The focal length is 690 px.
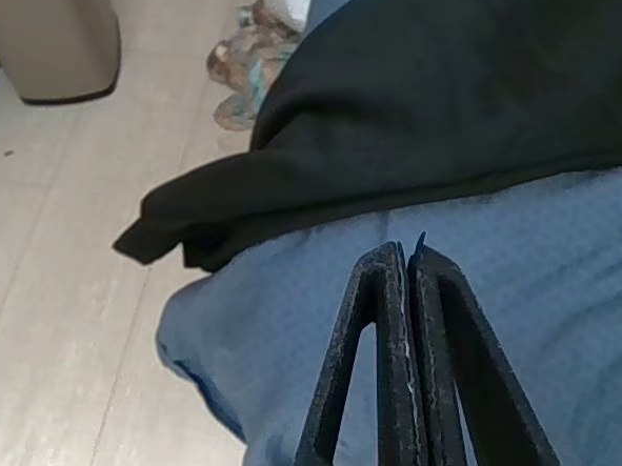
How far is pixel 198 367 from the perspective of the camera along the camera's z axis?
53.1 cm

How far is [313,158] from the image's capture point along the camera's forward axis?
398 millimetres

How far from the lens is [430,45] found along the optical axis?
413 mm

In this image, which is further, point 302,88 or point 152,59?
point 152,59

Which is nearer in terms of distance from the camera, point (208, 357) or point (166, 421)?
point (208, 357)

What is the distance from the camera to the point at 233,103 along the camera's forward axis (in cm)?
119.3

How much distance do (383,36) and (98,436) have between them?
2.594ft

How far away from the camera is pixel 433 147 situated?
38.1 cm

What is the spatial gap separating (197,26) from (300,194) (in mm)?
950

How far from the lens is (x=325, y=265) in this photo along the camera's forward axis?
0.383 m

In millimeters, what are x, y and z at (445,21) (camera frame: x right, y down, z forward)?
(81, -126, 418)

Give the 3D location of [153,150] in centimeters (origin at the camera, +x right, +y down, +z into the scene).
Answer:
(-26.4, -13.6, 117.9)

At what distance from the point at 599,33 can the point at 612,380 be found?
197 mm

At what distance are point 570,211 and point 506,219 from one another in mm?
34

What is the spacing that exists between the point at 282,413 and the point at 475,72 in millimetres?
233

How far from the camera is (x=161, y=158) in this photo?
3.861ft

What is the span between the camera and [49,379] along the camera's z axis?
3.385 feet

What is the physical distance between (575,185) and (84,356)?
2.834 ft

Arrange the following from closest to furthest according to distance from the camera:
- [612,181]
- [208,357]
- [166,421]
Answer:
[612,181] → [208,357] → [166,421]

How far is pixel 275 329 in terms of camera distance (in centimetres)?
40.6

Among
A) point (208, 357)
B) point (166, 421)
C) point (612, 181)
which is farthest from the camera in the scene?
point (166, 421)

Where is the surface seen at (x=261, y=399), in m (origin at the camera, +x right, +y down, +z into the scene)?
(-0.031, 0.105, 0.426)
